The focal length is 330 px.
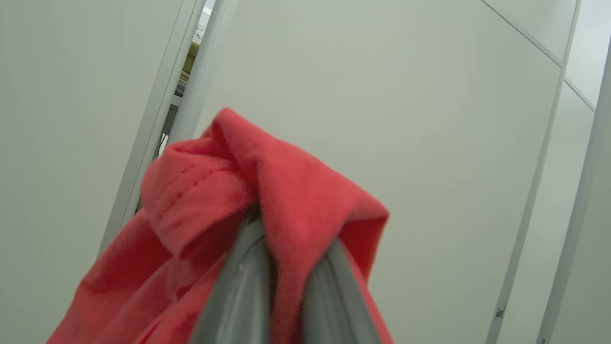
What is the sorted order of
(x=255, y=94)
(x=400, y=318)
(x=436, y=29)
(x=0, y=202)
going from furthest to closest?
(x=400, y=318), (x=436, y=29), (x=255, y=94), (x=0, y=202)

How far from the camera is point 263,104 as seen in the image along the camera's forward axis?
21.78 inches

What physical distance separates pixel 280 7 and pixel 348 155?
300 mm

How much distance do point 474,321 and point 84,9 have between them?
3.848ft

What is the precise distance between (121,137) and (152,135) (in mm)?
42

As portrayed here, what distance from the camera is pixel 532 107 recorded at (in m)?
0.965

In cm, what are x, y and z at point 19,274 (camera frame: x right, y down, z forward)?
(-38.6, 13.9, 41.5)

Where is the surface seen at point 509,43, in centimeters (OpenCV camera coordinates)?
(54.1, -34.2, 86.8)

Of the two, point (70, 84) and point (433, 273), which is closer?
point (70, 84)

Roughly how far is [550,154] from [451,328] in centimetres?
57.6

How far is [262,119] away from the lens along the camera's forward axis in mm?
557

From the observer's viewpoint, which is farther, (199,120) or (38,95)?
(199,120)

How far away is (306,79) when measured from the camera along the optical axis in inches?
23.04

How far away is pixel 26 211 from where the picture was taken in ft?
1.340

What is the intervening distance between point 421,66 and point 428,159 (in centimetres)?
21.3

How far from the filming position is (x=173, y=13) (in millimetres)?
465

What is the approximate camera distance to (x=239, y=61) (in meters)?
0.522

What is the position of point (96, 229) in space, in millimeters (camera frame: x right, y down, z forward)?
(-303, 83, 458)

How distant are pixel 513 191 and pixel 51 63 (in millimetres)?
1125

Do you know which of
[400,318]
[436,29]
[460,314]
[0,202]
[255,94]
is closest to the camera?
[0,202]

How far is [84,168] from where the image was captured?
437 millimetres

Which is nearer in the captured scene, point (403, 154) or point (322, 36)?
point (322, 36)

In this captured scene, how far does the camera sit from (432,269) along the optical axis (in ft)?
2.757
